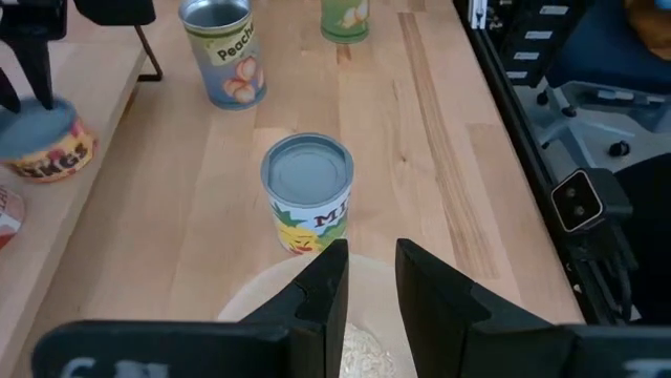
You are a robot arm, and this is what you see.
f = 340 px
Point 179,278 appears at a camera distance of 10.7 in.
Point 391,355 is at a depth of 9.6 in.
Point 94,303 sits 10.2 in from the camera.
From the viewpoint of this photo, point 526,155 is 14.1 in away.
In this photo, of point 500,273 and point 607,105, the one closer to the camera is point 500,273.
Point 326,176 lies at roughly 9.3 in from the camera.
